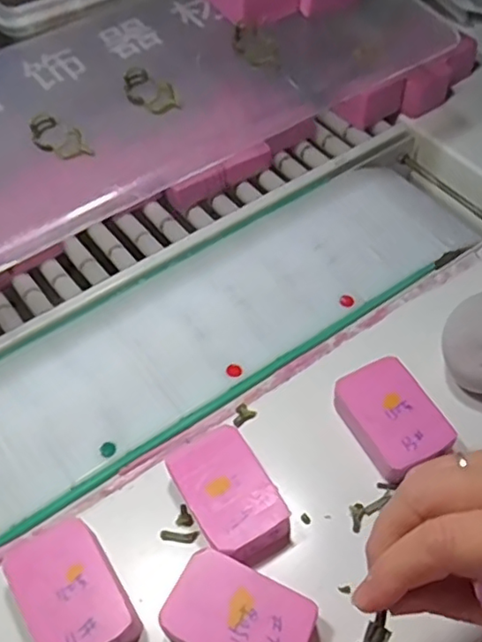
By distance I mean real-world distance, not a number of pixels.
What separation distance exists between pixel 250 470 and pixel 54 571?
116 millimetres

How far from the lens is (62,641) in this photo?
280mm

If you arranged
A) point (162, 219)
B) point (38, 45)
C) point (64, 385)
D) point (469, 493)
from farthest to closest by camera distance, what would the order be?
1. point (162, 219)
2. point (38, 45)
3. point (64, 385)
4. point (469, 493)

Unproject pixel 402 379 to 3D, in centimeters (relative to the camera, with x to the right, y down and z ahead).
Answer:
(9.9, 3.6, 36.3)

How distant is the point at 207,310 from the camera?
1.396 feet

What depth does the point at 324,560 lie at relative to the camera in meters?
0.318

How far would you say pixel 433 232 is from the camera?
467mm

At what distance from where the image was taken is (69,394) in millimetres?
391

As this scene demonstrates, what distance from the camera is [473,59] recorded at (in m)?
0.595

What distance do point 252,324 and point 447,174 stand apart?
9.71 inches

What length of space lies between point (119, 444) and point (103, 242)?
0.188m

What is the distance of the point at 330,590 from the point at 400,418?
0.107 meters

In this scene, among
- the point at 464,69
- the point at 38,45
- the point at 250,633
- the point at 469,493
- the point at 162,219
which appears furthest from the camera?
the point at 464,69

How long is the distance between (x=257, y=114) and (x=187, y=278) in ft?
0.384

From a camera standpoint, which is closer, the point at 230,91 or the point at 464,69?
the point at 230,91

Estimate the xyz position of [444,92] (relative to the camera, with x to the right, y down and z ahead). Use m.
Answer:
(0.180, -0.198, 0.561)

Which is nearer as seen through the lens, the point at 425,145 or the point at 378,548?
the point at 378,548

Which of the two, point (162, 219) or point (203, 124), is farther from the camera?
point (162, 219)

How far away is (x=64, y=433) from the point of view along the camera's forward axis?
1.226 feet

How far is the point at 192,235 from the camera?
48.8 cm

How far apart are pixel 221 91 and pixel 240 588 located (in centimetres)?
31.1

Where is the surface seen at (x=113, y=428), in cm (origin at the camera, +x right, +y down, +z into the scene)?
(-7.9, 6.7, 37.3)

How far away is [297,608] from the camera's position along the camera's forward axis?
11.05 inches
